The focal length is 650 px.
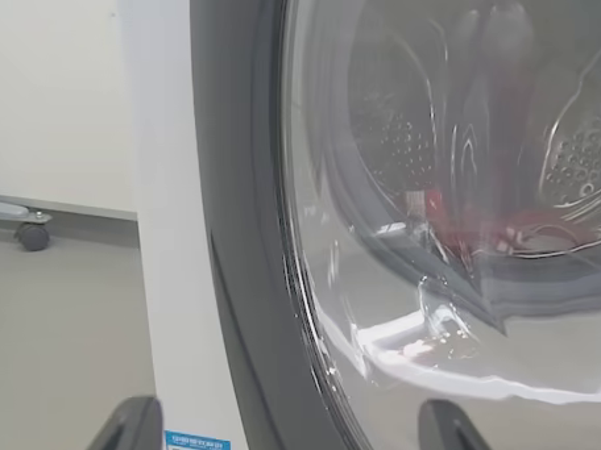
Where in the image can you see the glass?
[510, 113]

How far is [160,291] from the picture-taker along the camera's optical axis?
508mm

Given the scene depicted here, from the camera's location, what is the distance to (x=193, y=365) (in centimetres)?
52.7

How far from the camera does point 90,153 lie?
1.16 metres

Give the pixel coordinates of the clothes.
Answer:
(471, 226)

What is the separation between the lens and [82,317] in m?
1.01

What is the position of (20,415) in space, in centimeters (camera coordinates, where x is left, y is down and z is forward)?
(35.8, 24.1, 78.3)

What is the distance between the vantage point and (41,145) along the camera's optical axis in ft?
3.84

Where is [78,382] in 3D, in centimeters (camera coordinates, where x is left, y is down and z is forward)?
(30.4, 21.5, 85.1)

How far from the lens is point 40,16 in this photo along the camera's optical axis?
3.542ft

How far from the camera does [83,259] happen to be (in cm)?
120.7

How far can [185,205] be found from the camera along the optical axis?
47.3cm
